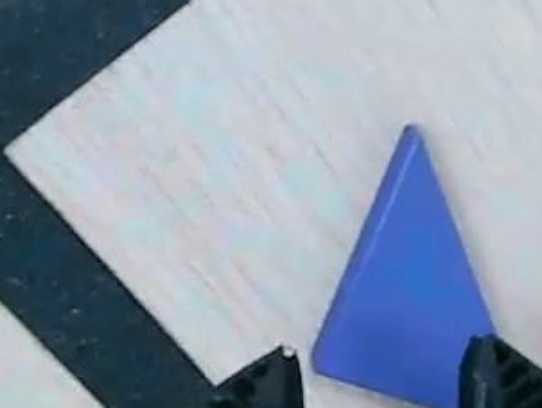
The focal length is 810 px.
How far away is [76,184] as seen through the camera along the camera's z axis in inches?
5.74

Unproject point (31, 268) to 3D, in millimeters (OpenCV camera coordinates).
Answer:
(-42, 12, 149)

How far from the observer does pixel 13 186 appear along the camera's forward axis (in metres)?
0.145

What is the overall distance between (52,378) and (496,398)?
3.29 inches

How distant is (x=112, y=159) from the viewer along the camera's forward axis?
5.72 inches

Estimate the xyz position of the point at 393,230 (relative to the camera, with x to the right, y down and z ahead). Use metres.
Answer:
(0.022, 0.005, 0.143)

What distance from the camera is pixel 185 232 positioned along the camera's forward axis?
0.149 meters

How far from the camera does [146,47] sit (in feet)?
0.465

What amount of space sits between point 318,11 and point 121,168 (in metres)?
0.043

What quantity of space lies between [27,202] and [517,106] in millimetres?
88

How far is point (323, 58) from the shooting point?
14.4cm

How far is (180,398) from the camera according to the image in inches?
6.13

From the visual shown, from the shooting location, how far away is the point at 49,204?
0.146 meters

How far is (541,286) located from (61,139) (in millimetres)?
93

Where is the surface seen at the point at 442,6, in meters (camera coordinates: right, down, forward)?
(0.030, -0.035, 0.143)

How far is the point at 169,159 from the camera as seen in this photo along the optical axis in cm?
14.6

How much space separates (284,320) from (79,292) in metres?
0.037

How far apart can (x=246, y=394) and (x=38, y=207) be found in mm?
54
